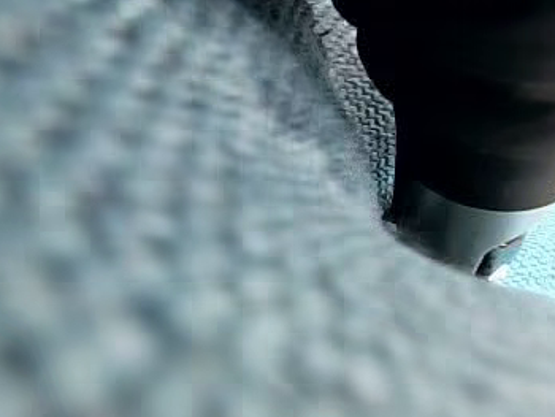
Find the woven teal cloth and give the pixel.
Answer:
[81, 298]

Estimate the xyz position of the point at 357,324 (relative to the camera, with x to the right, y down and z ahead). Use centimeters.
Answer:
(1.0, 1.5, 6.7)

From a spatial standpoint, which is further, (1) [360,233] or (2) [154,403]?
(1) [360,233]

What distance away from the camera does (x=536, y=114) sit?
7.5cm

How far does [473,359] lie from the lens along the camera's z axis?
67 mm

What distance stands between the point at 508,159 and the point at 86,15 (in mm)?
65

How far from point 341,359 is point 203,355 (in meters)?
0.028

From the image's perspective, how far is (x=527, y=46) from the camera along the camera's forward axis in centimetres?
6.9

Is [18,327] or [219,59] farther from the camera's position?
[219,59]

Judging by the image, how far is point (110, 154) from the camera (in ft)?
0.181

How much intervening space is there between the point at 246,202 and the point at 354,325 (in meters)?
0.021

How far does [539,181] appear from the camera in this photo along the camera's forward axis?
88 millimetres

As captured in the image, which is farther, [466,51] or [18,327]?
[466,51]

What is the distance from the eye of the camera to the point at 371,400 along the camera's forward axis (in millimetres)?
72

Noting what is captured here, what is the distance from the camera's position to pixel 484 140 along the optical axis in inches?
3.10

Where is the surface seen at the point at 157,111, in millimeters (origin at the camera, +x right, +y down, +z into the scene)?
(-15, -12, 61)

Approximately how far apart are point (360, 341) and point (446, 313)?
11mm

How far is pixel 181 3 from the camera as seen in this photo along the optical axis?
6.9cm
